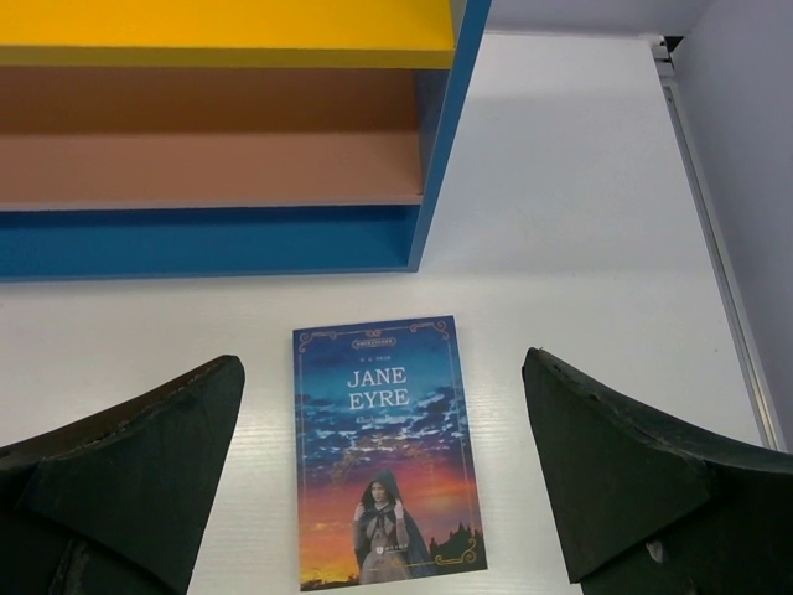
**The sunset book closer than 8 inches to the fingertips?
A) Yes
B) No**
B

